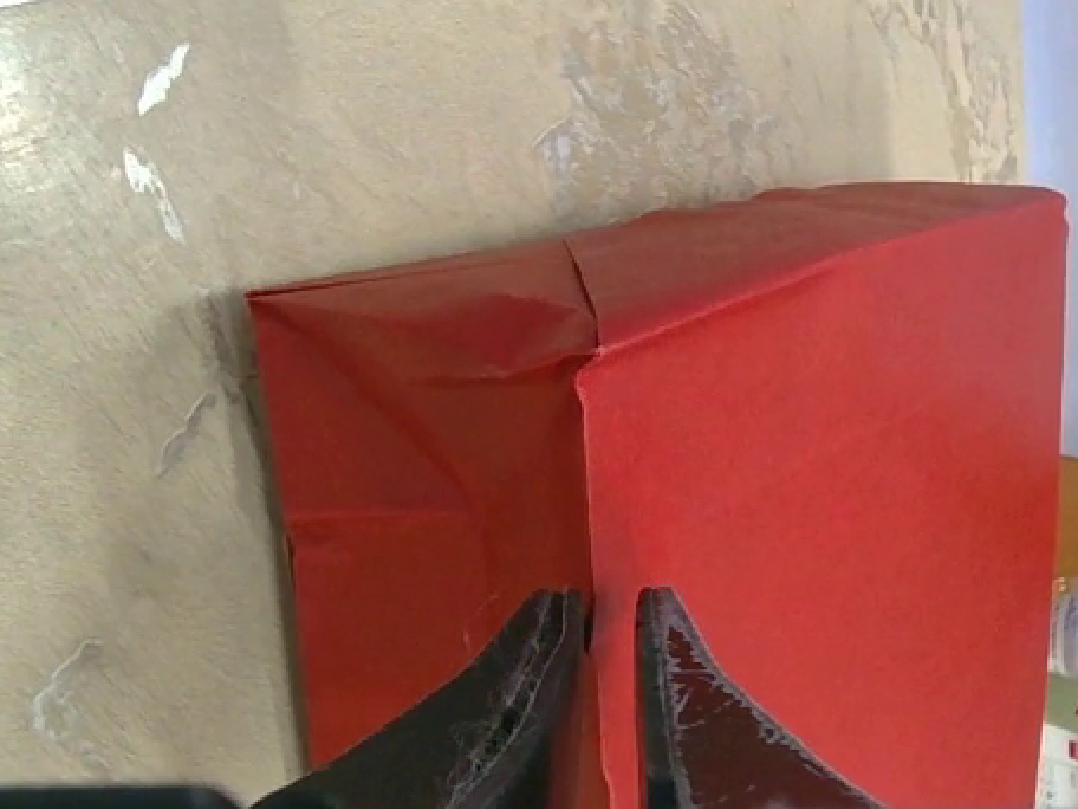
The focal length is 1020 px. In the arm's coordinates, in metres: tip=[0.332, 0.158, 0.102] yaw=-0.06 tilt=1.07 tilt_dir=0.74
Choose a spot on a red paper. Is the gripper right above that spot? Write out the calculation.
Red paper: at (710, 403)
Where the gripper would land: (427, 555)
Error right in the image ≈ 0.022 m
Error up in the image ≈ 0.026 m
Image right, in the arm's axes = (cos(yaw), sin(yaw)) = (cos(-0.06), sin(-0.06)) = (0.998, -0.060)
Image up, in the arm's axes = (-sin(yaw), cos(yaw)) = (0.060, 0.998)
Move = error right * image right + error up * image up = 0.022 * (0.998, -0.060) + 0.026 * (0.060, 0.998) = (0.024, 0.025) m
Goal = tip + move = (0.332, 0.158) + (0.024, 0.025) = (0.356, 0.183) m
Length of the move = sqrt(0.024^2 + 0.025^2) = 0.035 m
Lined up (within 0.02 m)? 0.035 >= 0.02, so no
